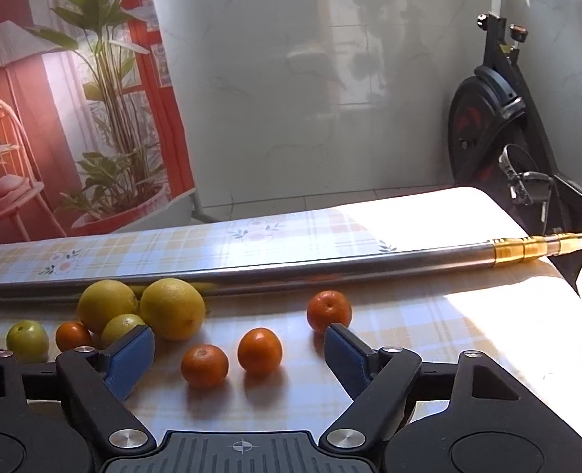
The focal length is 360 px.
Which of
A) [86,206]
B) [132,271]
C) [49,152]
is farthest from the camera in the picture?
[86,206]

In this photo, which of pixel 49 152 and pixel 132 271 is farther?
pixel 49 152

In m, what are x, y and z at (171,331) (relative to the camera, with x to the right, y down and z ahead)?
(-0.104, 0.084, 0.306)

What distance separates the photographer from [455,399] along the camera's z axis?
69 millimetres

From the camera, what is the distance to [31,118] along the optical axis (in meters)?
0.775

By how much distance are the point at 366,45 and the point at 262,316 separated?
1.229 meters

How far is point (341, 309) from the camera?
1.004 ft

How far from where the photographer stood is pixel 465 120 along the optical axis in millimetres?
1152

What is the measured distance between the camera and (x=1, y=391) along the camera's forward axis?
2.51 inches

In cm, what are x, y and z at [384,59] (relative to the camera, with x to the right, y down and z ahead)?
(37.2, -66.4, 126.5)

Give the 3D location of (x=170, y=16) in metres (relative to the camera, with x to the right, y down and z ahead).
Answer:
(-0.404, -0.796, 1.106)

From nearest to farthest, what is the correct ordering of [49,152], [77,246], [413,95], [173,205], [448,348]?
[448,348], [77,246], [49,152], [173,205], [413,95]

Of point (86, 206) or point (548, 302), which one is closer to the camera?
point (548, 302)

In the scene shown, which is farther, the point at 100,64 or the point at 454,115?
the point at 454,115

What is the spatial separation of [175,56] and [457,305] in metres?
1.257

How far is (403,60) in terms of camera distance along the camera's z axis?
126.7 centimetres

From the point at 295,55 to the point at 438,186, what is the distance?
2.678 ft

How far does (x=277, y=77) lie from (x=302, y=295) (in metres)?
1.124

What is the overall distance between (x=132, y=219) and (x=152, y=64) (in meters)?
0.504

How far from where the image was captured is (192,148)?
138.6 cm

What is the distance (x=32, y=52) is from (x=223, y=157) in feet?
2.765

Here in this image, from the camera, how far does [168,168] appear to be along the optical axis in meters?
1.166

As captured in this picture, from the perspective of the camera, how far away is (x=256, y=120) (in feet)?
4.472
